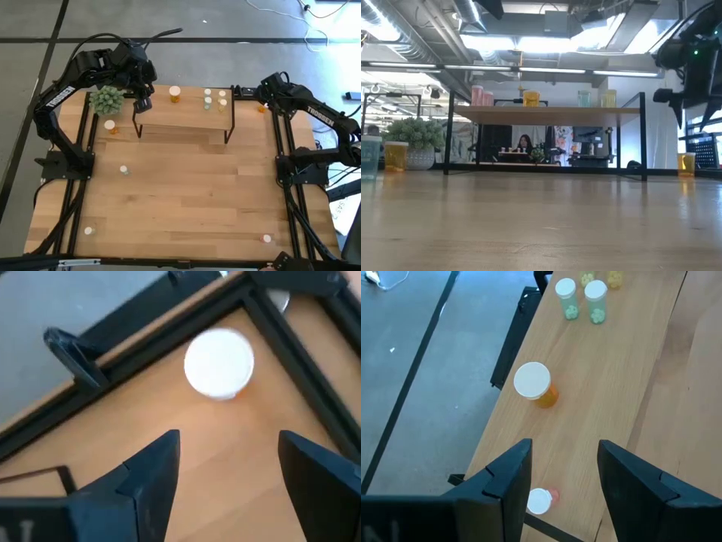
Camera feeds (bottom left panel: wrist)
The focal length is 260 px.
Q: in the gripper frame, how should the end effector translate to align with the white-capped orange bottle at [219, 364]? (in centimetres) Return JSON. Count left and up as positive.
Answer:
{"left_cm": 0.3, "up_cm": 1.3}
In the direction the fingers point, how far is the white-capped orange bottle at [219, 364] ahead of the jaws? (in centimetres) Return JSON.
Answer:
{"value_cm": 7.1}
